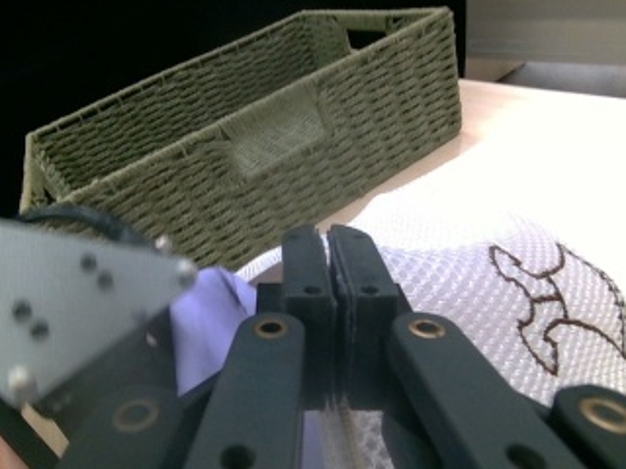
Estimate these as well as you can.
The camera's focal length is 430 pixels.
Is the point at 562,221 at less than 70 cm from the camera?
Yes

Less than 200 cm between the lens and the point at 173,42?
Yes

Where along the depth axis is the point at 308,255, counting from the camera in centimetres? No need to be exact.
10 cm

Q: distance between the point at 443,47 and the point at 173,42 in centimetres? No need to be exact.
75 cm

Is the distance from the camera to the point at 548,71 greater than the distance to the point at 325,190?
Yes

